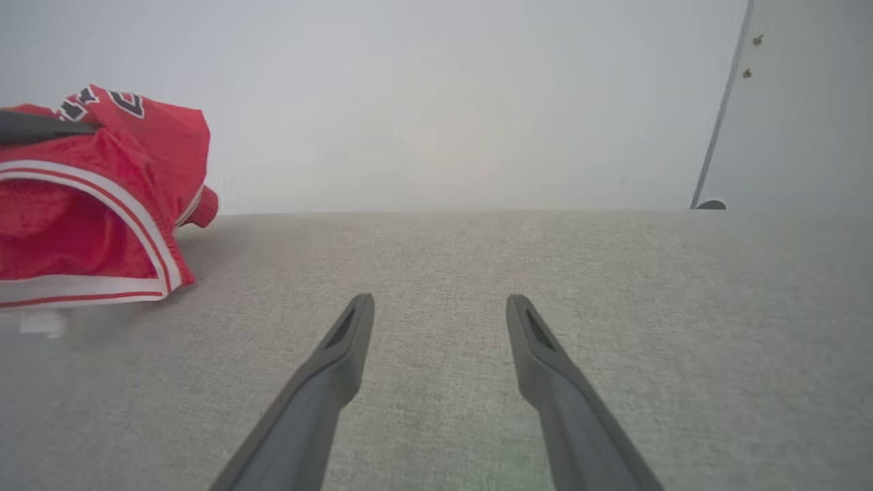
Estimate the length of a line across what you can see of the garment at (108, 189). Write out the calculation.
True size ≈ 15.5 cm
Edges: (108, 91), (108, 303)
Size in pixels = 303 − 91 = 212 px
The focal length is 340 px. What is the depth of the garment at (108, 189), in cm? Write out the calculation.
Distance = focal length × true size / size in pixels = 340 × 15.5 / 212 = 24.9 cm
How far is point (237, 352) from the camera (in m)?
0.206
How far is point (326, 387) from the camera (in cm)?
7.4
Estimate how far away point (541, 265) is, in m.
0.235
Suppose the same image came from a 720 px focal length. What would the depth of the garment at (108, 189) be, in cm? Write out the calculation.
Distance = focal length × true size / size in pixels = 720 × 15.5 / 212 = 52.6 cm
